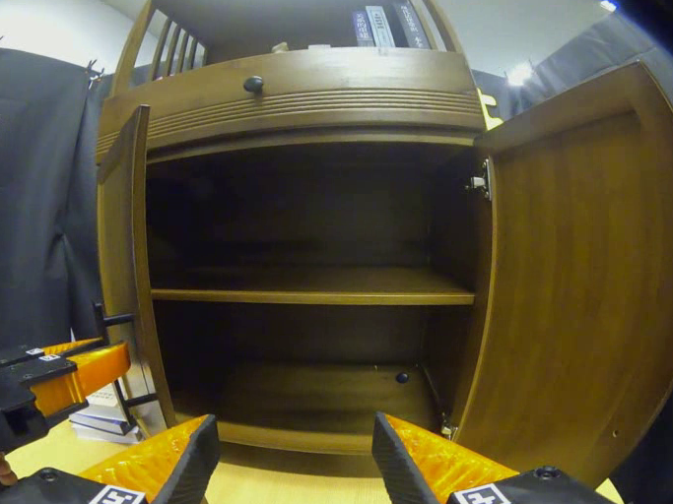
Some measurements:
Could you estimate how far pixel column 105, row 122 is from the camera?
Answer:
14.3 inches
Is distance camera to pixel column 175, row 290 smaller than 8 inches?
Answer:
No
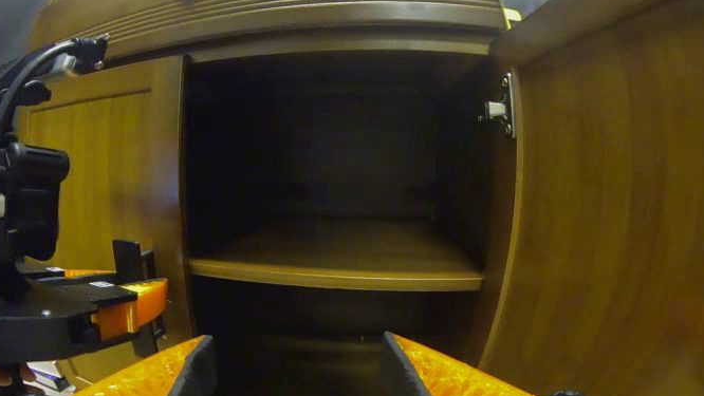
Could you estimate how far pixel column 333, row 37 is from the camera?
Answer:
9.7 inches
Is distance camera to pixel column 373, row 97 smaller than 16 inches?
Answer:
No
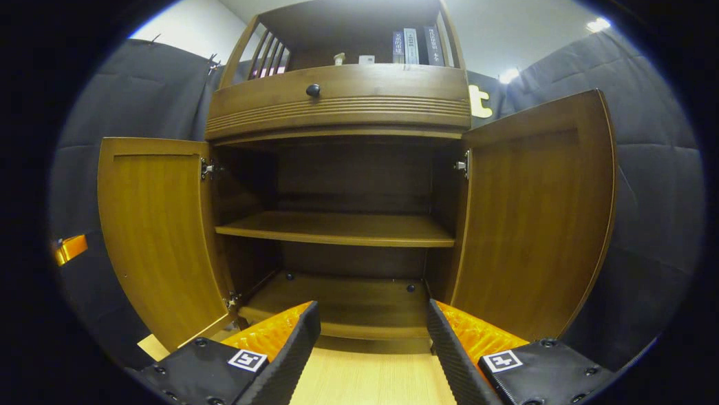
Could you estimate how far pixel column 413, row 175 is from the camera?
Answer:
27.7 inches
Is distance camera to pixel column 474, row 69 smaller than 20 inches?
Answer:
No
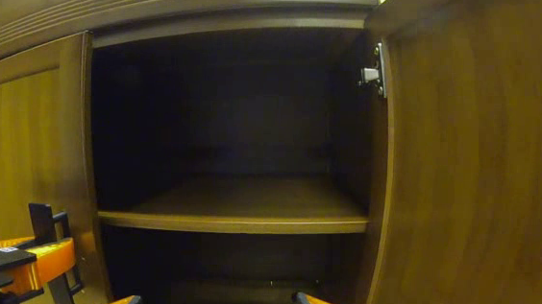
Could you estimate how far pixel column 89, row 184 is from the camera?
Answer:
10.5 inches
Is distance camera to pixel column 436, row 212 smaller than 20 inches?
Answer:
Yes
